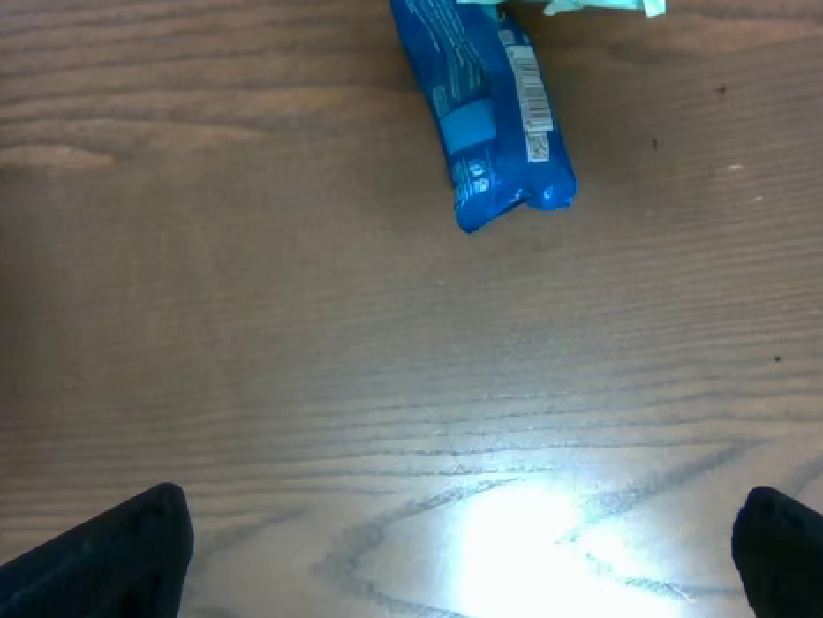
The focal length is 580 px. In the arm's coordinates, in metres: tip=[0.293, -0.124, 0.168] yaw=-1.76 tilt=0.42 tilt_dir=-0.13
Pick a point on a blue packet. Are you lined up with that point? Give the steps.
Blue packet: at (467, 45)
Where the gripper would land: (467, 375)
Offset right in the image ≈ 0.000 m
Offset up in the image ≈ 0.140 m
Image right, in the arm's axes = (cos(yaw), sin(yaw)) = (cos(-1.76), sin(-1.76)) = (-0.188, -0.982)
Image up, in the arm's axes = (-sin(yaw), cos(yaw)) = (0.982, -0.188)
Move = offset right × image right + offset up × image up = 0.000 × (-0.188, -0.982) + 0.140 × (0.982, -0.188) = (0.137, -0.026) m
New position = tip + move = (0.293, -0.124) + (0.137, -0.026) = (0.430, -0.150) m
Distance to move = √(0.137² + (-0.026)²) = 0.139 m
Lined up (within 0.02 m)? 0.139 ≥ 0.02, so no
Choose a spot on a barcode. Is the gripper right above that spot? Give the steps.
Barcode: at (521, 60)
Where the gripper would land: (467, 375)
Offset right in the image ≈ 0.022 m
Offset up in the image ≈ 0.134 m
Image right, in the arm's axes = (cos(yaw), sin(yaw)) = (cos(-1.76), sin(-1.76)) = (-0.188, -0.982)
Image up, in the arm's axes = (-sin(yaw), cos(yaw)) = (0.982, -0.188)
Move = offset right × image right + offset up × image up = 0.022 × (-0.188, -0.982) + 0.134 × (0.982, -0.188) = (0.127, -0.047) m
New position = tip + move = (0.293, -0.124) + (0.127, -0.047) = (0.420, -0.171) m
Distance to move = √(0.127² + (-0.047)²) = 0.135 m
Lined up (within 0.02 m)? 0.135 ≥ 0.02, so no
